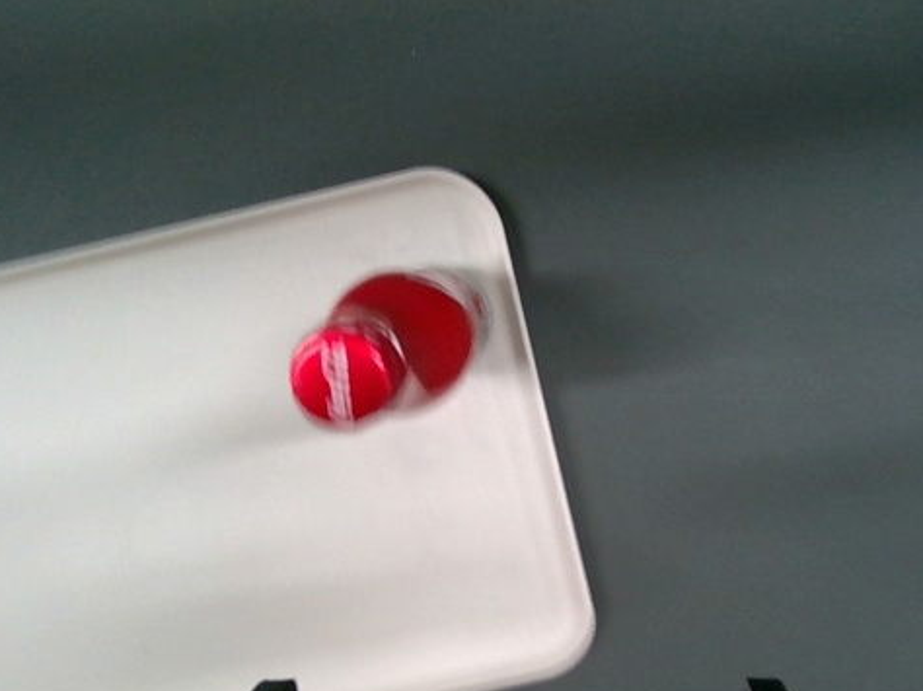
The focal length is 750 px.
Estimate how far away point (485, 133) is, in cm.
34.2
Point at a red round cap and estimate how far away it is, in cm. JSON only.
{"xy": [349, 368], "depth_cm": 19.5}
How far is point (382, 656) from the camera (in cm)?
40.0
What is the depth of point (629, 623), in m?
0.405
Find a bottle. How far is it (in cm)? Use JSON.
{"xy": [402, 337], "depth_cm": 21.1}
